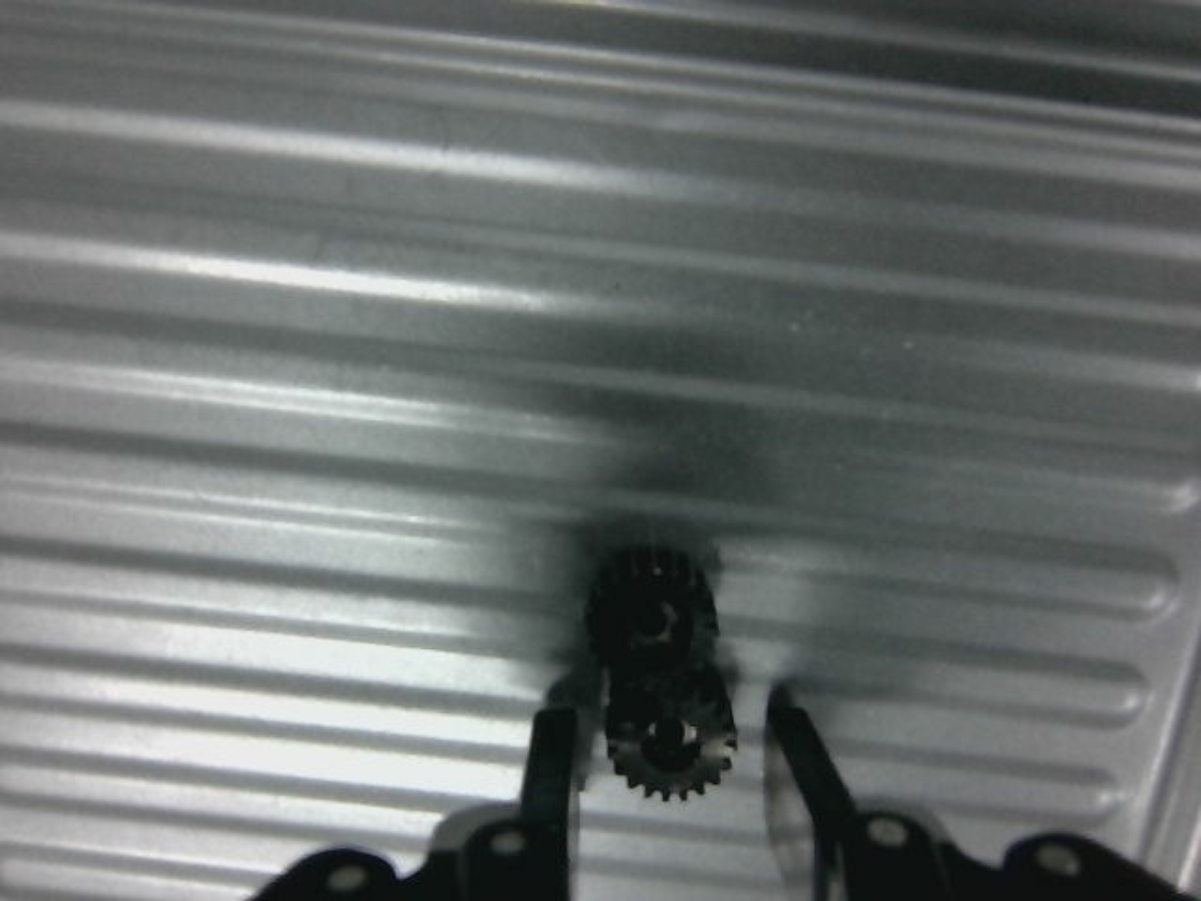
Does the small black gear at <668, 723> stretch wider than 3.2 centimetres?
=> No
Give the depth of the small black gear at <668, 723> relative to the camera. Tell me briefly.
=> Estimated at 14.3 centimetres.
